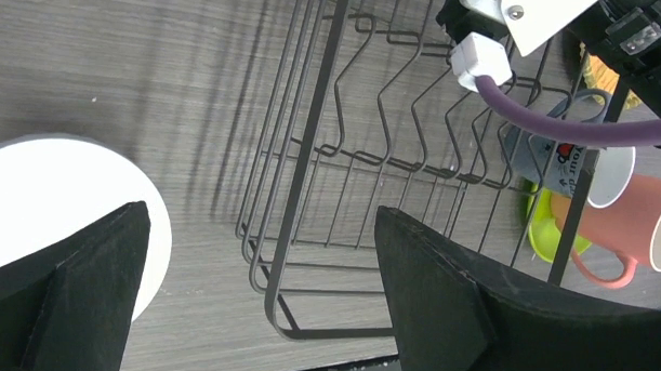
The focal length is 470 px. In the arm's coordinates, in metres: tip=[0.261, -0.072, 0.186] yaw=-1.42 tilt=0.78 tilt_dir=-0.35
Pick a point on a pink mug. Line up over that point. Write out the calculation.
Pink mug: at (645, 227)
Where the gripper would land: (146, 129)
Offset right in the image ~ 0.410 m
Offset up in the image ~ -0.101 m
Image right, in the arm's axes = (cos(yaw), sin(yaw)) = (cos(-1.42), sin(-1.42)) = (0.150, -0.989)
Image up, in the arm's axes = (-sin(yaw), cos(yaw)) = (0.989, 0.150)
Move = offset right * image right + offset up * image up = 0.410 * (0.150, -0.989) + (-0.101) * (0.989, 0.150) = (-0.038, -0.421) m
Target = tip + move = (0.261, -0.072) + (-0.038, -0.421) = (0.223, -0.493) m
Length of the move = sqrt((-0.038)**2 + (-0.421)**2) = 0.423 m
Lined up to begin with (within 0.02 m)? 0.423 >= 0.02, so no
